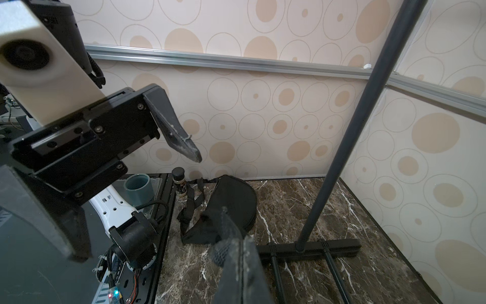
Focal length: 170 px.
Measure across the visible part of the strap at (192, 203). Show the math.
True size ≈ 22.3 cm
Edge pixels: (181, 237), (201, 178)
Apparent size = sqrt((201 - 181)^2 + (237 - 178)^2) = 62 px
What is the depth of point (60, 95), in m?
0.134
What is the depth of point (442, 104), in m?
0.451
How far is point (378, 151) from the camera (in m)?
0.634
